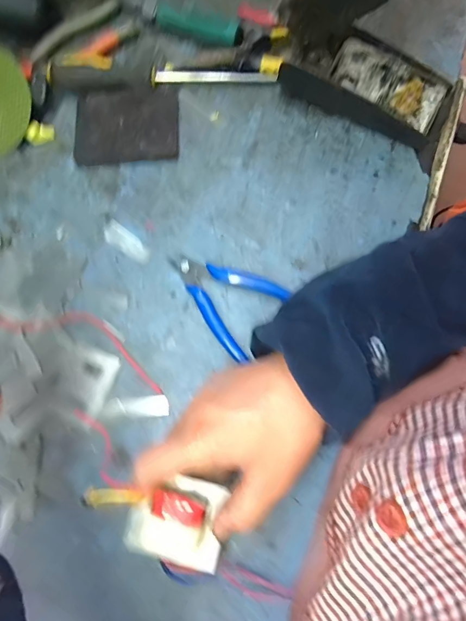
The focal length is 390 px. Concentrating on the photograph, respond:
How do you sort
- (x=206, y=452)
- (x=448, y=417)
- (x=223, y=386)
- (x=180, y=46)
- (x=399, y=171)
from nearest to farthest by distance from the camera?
(x=448, y=417)
(x=206, y=452)
(x=223, y=386)
(x=399, y=171)
(x=180, y=46)

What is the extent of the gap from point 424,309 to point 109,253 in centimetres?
28.2

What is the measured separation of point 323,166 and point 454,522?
33.0cm

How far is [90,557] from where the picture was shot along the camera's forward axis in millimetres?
322

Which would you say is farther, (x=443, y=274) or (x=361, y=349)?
(x=443, y=274)

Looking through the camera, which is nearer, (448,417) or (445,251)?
(448,417)

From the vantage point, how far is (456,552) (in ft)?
0.536

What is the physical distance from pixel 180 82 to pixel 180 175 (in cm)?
10.4

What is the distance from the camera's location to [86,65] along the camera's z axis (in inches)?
15.80

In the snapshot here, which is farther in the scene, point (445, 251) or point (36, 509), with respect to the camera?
point (36, 509)

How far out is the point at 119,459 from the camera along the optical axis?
33.9 centimetres

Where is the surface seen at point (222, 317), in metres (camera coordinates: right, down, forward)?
(-0.009, 0.006, 0.365)

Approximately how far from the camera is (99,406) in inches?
13.75

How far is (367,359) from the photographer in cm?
26.3

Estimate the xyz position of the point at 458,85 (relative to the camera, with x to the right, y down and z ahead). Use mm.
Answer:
(244, -244, 425)

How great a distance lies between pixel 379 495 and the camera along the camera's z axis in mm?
196

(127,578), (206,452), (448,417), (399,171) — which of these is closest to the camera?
(448,417)

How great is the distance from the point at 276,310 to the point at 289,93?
0.230 metres

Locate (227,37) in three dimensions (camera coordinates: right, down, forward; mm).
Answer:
(-6, -289, 413)

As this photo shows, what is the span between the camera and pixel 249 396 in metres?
0.264

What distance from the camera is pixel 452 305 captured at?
0.935 feet

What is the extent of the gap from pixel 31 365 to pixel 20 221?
149 millimetres

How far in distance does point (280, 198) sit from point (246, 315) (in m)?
0.124
